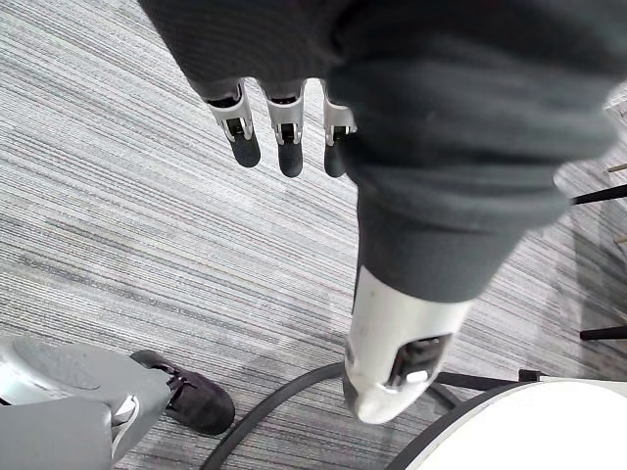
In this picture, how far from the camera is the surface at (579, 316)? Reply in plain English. From the lens, the surface at (579, 316) is about 109.0 cm away.
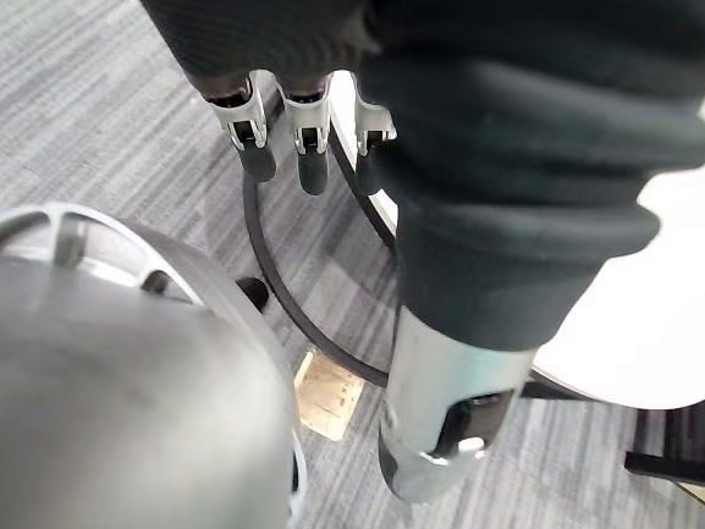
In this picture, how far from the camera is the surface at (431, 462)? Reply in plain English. From the lens, the surface at (431, 462) is about 9.0 cm away.
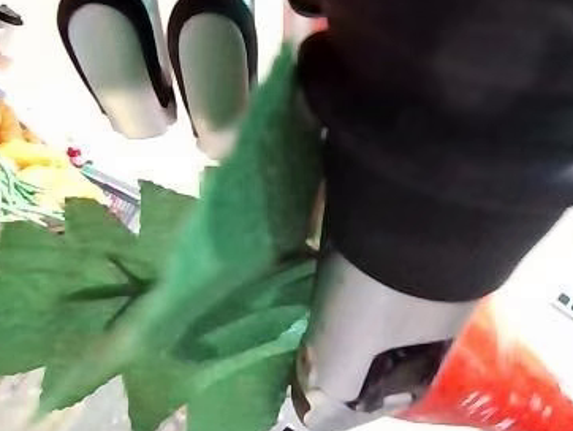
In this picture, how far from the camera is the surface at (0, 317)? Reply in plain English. From the lens, the surface at (0, 317) is about 10.9 cm away.
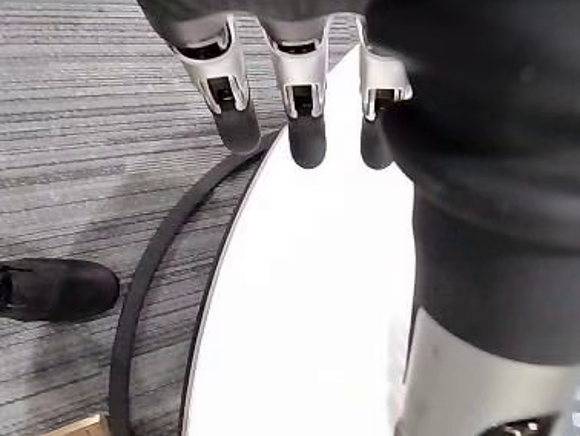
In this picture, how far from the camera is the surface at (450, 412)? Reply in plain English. From the lens, the surface at (450, 412) is about 8.4 cm away.
